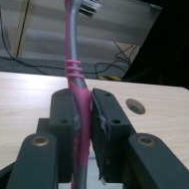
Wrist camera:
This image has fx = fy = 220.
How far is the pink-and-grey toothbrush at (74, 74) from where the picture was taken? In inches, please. 4.1 inches
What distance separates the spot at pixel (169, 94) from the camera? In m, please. 0.618 metres
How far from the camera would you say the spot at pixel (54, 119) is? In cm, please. 7.8 centimetres
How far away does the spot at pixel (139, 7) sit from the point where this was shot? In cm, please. 170.4 centimetres
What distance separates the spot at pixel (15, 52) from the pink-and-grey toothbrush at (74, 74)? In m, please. 1.528 metres
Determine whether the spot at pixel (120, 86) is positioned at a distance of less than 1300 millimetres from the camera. yes
